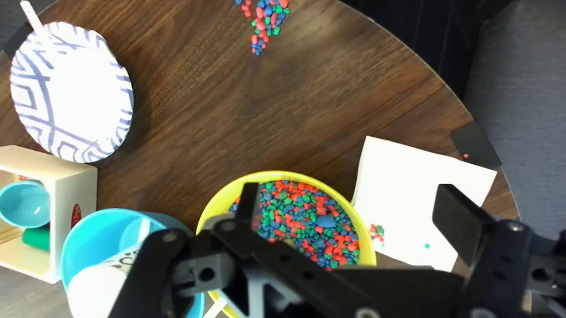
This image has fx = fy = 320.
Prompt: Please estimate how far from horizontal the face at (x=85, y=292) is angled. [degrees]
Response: 2

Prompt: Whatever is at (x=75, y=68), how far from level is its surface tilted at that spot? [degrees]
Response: 6

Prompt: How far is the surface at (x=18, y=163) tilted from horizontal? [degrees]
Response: 89

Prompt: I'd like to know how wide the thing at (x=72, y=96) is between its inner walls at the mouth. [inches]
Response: 5.3

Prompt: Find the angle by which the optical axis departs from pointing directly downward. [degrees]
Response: 18

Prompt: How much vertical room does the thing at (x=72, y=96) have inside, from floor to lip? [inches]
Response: 1.3

